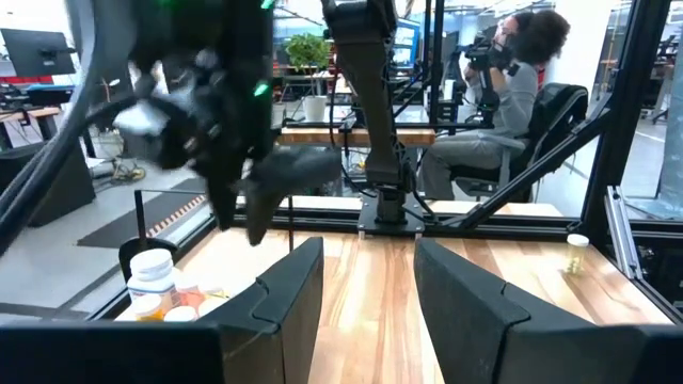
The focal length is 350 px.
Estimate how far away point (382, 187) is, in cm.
65.6
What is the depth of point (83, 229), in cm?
261.2
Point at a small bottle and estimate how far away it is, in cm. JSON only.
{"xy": [145, 305], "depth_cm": 33.9}
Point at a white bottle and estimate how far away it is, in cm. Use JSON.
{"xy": [151, 281], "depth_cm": 36.1}
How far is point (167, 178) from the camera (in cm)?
361.4
